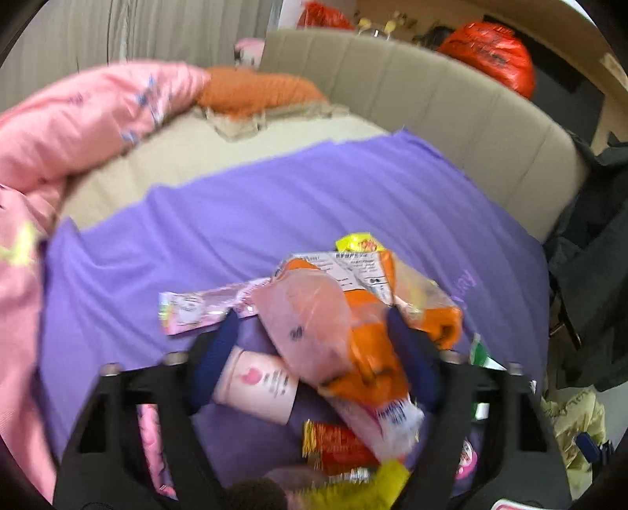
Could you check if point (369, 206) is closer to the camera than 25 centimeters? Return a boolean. false
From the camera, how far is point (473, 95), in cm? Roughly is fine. roughly 46 centimeters
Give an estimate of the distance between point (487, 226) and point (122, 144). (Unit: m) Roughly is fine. roughly 0.78 meters
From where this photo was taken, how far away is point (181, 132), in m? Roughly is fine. roughly 0.45 meters
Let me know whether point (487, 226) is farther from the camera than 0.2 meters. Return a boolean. true
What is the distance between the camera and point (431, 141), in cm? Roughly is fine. roughly 62 centimeters
